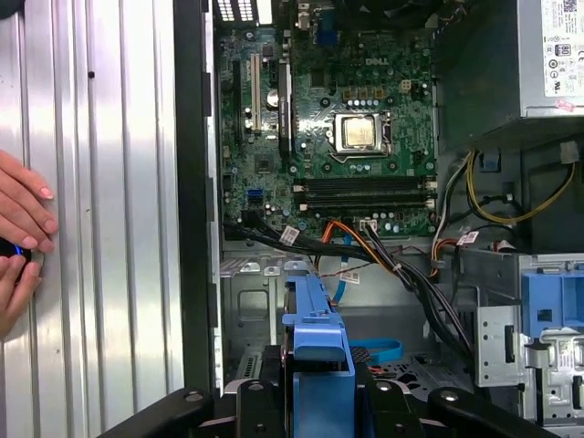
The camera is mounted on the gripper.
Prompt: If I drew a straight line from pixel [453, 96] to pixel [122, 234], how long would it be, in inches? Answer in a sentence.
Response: The direct distance between pixel [453, 96] and pixel [122, 234] works out to 16.1 inches.

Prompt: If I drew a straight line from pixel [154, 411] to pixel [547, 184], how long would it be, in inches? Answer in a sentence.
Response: The direct distance between pixel [154, 411] and pixel [547, 184] works out to 17.1 inches.

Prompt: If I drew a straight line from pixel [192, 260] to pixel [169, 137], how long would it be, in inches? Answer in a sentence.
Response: The direct distance between pixel [192, 260] and pixel [169, 137] works out to 9.1 inches.

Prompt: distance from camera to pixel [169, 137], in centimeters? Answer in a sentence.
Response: Along the camera's viewing axis, pixel [169, 137] is 43.3 centimeters out.

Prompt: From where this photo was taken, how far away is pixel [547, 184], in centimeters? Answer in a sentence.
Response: The depth of pixel [547, 184] is 38.4 centimeters.

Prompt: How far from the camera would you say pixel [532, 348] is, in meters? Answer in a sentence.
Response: The z-distance from the camera to pixel [532, 348] is 0.269 meters.

